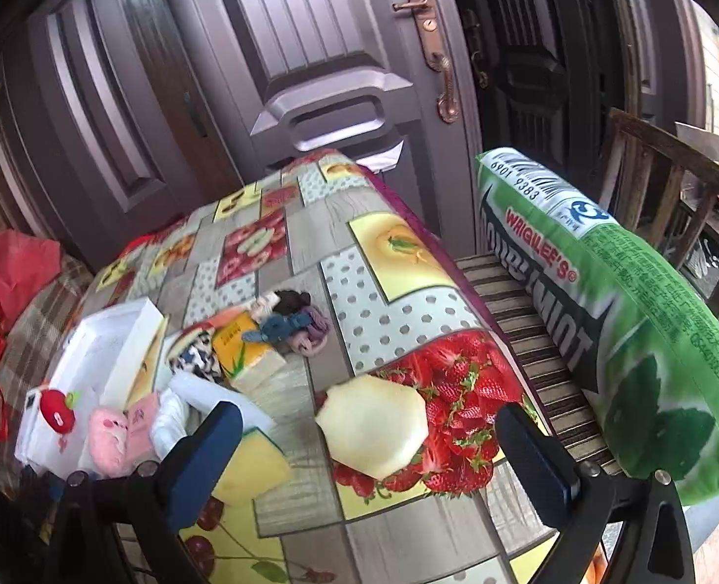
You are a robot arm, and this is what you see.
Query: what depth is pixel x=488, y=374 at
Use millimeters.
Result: I'd say 197 mm.
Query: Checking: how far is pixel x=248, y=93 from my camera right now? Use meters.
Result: 0.721 m.
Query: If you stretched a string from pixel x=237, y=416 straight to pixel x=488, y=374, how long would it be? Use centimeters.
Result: Straight line: 16.9 cm.
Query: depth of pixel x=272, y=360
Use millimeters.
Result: Close to 250 mm.
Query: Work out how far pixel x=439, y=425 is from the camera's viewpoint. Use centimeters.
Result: About 18.3 cm from the camera.
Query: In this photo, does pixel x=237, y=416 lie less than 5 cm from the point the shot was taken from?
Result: no
